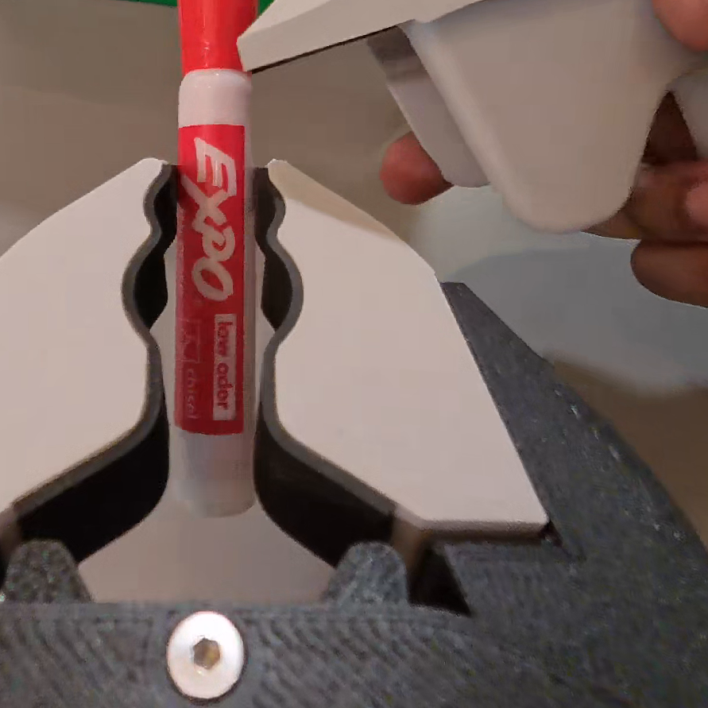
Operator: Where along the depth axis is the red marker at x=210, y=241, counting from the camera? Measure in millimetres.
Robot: 127 millimeters
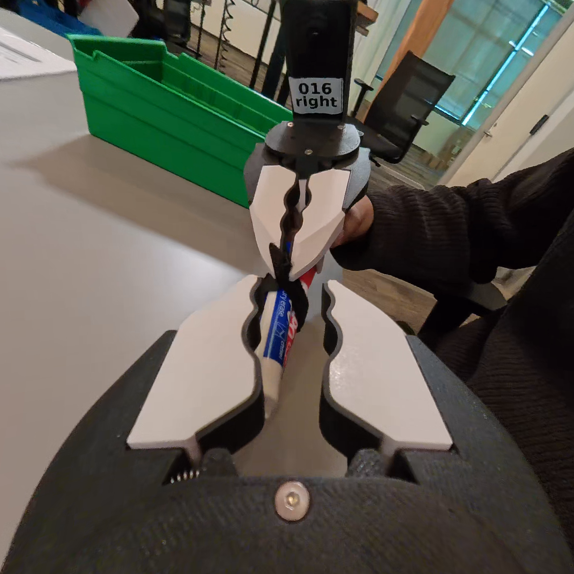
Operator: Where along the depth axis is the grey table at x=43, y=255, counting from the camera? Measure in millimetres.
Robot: 253 millimeters
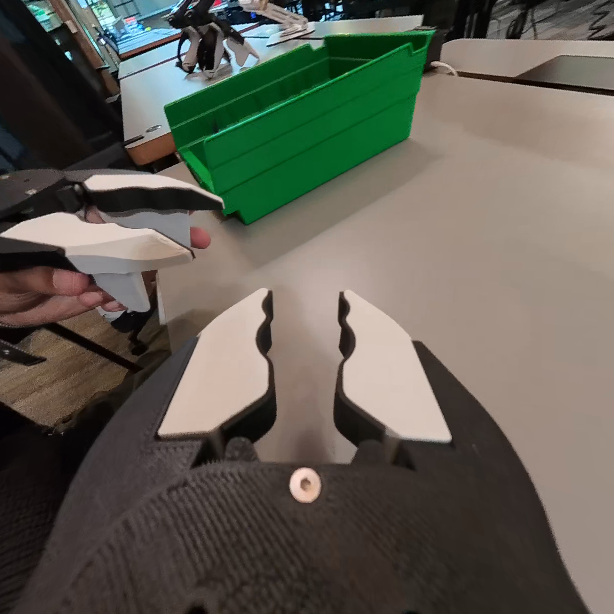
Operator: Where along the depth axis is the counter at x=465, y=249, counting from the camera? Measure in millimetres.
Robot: 225 millimeters
